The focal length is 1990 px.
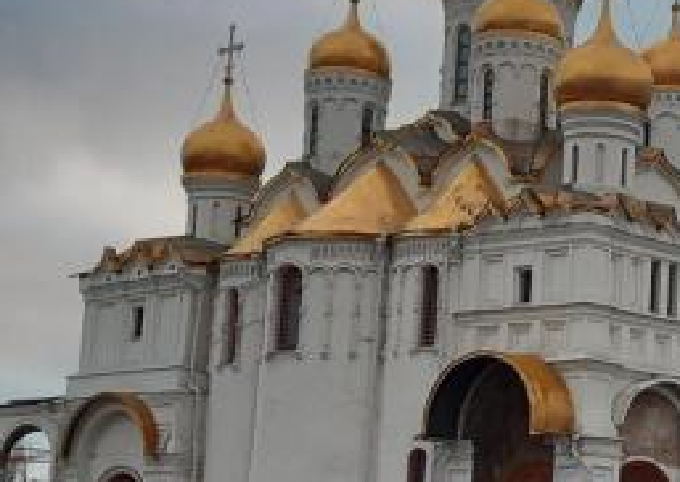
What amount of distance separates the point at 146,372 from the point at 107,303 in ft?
7.60

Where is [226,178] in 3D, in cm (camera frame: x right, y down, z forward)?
(-251, -138, 4403)

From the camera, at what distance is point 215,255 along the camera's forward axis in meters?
42.0

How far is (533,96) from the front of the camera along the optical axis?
40.6m

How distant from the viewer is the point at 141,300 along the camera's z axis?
42468 mm

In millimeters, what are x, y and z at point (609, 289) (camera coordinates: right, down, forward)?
(4677, 849, 34334)

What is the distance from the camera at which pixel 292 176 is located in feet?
139

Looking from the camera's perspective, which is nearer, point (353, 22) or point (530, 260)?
point (530, 260)

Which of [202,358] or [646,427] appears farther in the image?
[202,358]

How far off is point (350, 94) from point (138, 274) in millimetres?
6150

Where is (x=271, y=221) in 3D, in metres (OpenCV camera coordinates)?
(-1.43, -0.41, 41.36)

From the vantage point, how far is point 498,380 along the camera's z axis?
115 feet

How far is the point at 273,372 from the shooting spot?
125 ft

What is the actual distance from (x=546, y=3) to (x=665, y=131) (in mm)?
5088

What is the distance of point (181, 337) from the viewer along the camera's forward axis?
41.3 m

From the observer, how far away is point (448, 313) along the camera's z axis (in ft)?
119

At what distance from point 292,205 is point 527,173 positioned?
5.85m

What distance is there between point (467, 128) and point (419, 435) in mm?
8146

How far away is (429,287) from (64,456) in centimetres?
985

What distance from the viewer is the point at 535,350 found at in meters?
34.6

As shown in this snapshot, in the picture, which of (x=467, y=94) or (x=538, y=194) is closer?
(x=538, y=194)
